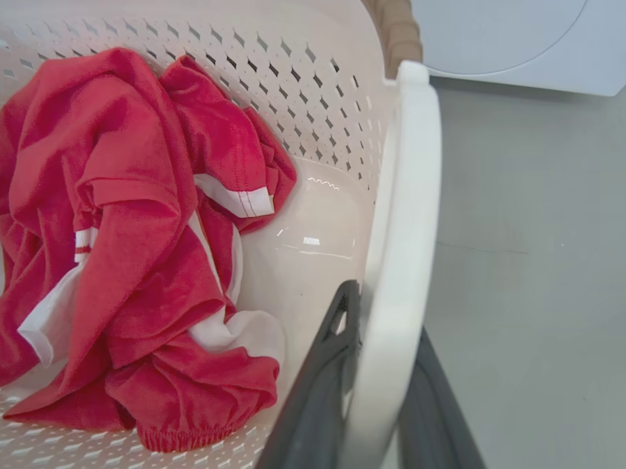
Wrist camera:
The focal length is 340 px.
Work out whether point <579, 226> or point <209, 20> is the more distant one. Point <579, 226> is further away.
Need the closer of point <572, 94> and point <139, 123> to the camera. Point <139, 123> is the nearer one.
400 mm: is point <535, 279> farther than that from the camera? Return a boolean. False
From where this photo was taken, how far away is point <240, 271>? Maybe 211 mm.
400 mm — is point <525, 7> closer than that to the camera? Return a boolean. True
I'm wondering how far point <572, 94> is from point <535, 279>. Looks like 131 mm.
